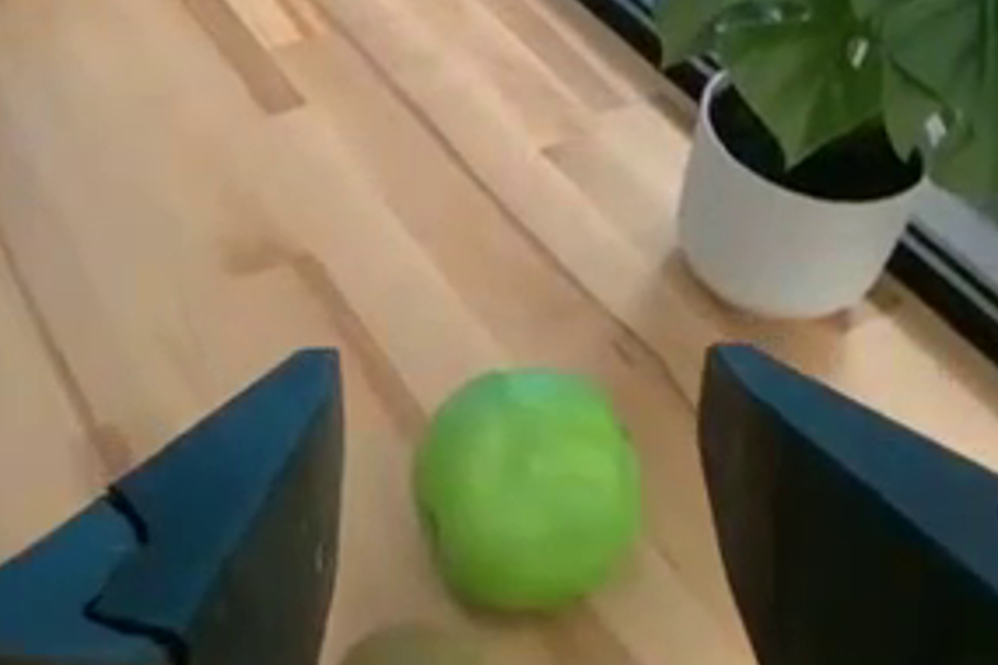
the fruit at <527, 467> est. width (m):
0.072
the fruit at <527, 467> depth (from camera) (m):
0.357
